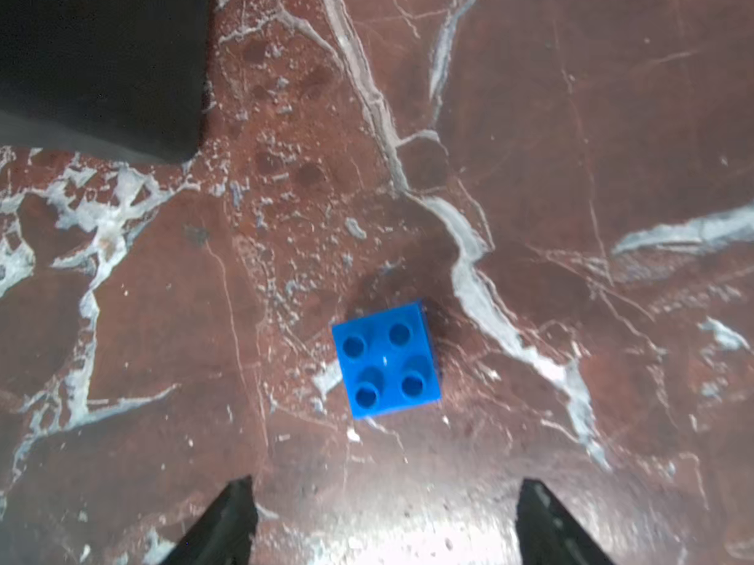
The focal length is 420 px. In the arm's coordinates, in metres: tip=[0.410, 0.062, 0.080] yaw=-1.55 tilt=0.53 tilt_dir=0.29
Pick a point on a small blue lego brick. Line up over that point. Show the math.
Small blue lego brick: at (382, 343)
Going straight down, the gripper lands at: (411, 412)
Offset right in the picture ≈ -0.008 m
Offset up in the picture ≈ 0.027 m
Picture right, in the arm's axes = (cos(yaw), sin(yaw)) = (cos(-1.55), sin(-1.55)) = (0.021, -1.000)
Picture up, in the arm's axes = (-sin(yaw), cos(yaw)) = (1.000, 0.021)
Move = offset right · picture right + offset up · picture up = -0.008 · (0.021, -1.000) + 0.027 · (1.000, 0.021) = (0.027, 0.009) m
New position = tip + move = (0.410, 0.062) + (0.027, 0.009) = (0.437, 0.071) m
Distance to move = √(0.027² + 0.009²) = 0.028 m
Lined up before moving (within 0.02 m)? 0.028 ≥ 0.02, so no
